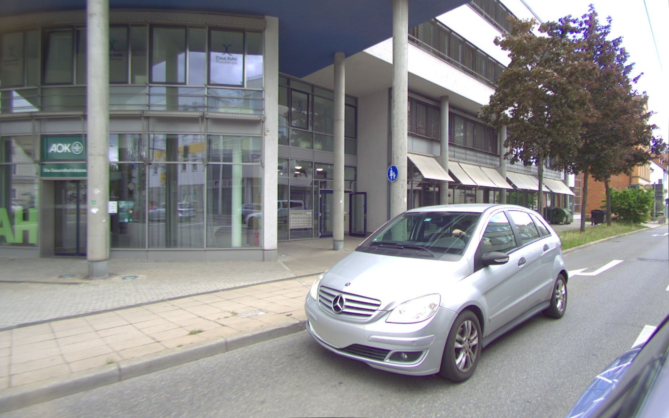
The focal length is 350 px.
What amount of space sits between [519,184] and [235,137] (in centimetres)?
1930

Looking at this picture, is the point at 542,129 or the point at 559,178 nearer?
the point at 542,129

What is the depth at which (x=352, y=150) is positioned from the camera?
18.3m

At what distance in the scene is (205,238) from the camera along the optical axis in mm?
9994

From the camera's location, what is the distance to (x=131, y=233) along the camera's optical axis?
1044 centimetres

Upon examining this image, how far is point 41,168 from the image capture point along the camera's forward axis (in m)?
10.2

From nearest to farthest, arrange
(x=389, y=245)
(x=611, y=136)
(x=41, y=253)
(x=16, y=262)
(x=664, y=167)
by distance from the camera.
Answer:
(x=389, y=245) → (x=16, y=262) → (x=41, y=253) → (x=611, y=136) → (x=664, y=167)

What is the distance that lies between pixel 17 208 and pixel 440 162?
1851 centimetres

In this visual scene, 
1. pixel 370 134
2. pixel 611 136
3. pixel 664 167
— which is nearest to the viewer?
pixel 370 134

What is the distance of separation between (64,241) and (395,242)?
1127 cm

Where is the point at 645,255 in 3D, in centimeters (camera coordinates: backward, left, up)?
(-1126, -1027, -157)

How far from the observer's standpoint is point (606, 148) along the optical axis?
63.8ft

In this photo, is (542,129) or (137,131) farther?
(542,129)

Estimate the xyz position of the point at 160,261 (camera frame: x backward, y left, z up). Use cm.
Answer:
(-964, 474, -152)

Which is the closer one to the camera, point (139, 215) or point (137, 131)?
point (137, 131)

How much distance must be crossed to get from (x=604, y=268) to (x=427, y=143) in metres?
10.0

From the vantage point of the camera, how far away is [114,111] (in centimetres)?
970

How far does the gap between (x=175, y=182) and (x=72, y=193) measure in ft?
64.2

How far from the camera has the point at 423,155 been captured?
16834 mm

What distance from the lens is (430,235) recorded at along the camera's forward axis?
18.2 feet

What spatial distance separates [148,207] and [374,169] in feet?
34.7

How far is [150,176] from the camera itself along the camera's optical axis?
10.1m

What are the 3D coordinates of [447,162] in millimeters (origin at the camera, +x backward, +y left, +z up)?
(-17610, -5965, 2107)
